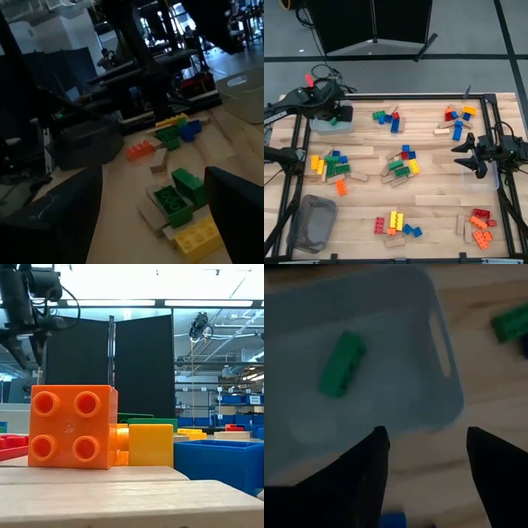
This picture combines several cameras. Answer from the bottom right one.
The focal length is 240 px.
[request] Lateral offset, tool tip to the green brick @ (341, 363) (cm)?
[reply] The side offset from the fingertips to the green brick @ (341, 363) works out to 7.5 centimeters to the left.
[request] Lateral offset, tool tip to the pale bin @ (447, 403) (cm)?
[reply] The side offset from the fingertips to the pale bin @ (447, 403) works out to 2.6 centimeters to the right.
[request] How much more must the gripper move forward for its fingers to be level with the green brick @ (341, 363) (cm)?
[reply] Ignoring sideways offset, the green brick @ (341, 363) is ahead of the fingertips along the tool axis by 12.8 centimeters.
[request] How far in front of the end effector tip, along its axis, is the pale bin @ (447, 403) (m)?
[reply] Moving straight along its axis, the tool tip reaches the level of the pale bin @ (447, 403) after 0.110 meters.
